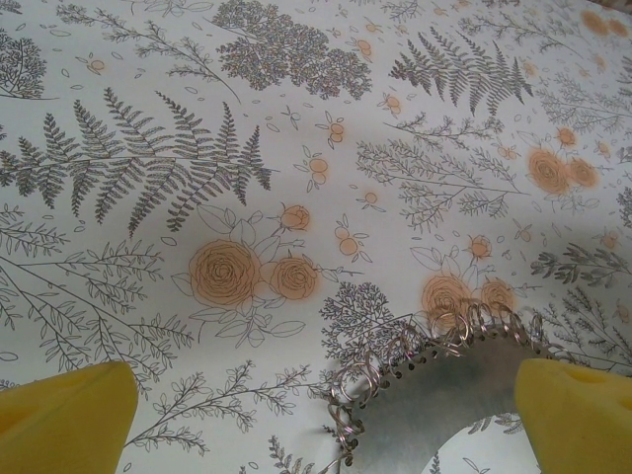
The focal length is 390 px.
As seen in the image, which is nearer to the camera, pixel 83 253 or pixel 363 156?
pixel 83 253

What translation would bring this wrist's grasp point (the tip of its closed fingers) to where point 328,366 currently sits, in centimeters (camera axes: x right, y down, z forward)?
(0.3, 4.0, 12.6)

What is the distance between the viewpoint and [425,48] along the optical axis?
35.0cm

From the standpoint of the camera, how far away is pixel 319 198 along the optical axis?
259 mm

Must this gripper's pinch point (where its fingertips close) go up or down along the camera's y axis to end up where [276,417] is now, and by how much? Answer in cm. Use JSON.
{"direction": "down", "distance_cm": 6.1}

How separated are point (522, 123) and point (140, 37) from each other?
325 millimetres

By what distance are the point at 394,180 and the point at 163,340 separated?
187 mm

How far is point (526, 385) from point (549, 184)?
297 millimetres

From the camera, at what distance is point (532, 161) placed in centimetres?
33.6

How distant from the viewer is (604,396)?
0.070 m

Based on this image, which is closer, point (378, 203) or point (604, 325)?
point (378, 203)

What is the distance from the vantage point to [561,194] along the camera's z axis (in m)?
0.333

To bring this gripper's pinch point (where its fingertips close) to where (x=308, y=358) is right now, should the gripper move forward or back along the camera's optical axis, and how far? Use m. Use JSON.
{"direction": "forward", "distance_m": 0.125}

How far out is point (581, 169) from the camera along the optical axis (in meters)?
0.352

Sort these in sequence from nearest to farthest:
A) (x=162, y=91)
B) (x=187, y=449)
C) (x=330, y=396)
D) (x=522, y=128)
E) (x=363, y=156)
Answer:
(x=187, y=449) < (x=330, y=396) < (x=162, y=91) < (x=363, y=156) < (x=522, y=128)

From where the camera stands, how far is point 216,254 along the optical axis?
22.5 centimetres

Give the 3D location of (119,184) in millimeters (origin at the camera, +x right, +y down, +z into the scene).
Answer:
(-116, -31, 223)

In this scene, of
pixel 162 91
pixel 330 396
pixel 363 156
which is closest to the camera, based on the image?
pixel 330 396

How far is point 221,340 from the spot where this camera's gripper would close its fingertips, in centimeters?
12.9

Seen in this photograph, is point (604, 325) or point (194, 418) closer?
point (194, 418)

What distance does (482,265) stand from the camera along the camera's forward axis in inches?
10.97

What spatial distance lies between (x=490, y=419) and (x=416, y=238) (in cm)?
12.3

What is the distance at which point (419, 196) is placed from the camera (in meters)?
0.285

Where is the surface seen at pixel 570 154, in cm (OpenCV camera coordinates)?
(23.4, -7.8, 35.6)

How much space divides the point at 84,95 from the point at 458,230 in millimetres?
267

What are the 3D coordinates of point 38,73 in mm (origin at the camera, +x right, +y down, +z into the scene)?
(-172, -101, 233)

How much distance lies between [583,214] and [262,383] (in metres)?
0.305
